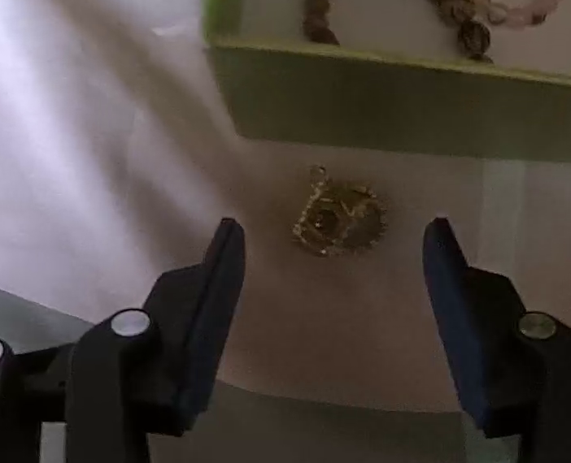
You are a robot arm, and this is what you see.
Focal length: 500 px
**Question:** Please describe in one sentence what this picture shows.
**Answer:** A small gold-coloured, pendant-like ornament lies on pale fabric between two dark gripper fingers, with part of a green box containing beaded items visible above it.

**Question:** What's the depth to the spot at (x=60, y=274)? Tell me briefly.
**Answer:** It's about 0.147 m away.

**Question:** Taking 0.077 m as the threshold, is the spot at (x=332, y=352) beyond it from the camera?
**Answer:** Yep

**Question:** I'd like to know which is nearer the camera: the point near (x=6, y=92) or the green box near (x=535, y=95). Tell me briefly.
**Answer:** The green box is closer to the camera.

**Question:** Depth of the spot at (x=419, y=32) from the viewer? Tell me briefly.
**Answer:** It's about 0.149 m away.

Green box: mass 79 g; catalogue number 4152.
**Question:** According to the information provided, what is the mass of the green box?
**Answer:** 79 g

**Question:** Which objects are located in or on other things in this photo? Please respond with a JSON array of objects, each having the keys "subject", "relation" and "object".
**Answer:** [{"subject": "beaded items", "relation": "in", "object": "green box"}, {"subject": "gold-coloured ornament", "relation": "on", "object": "pale fabric"}]

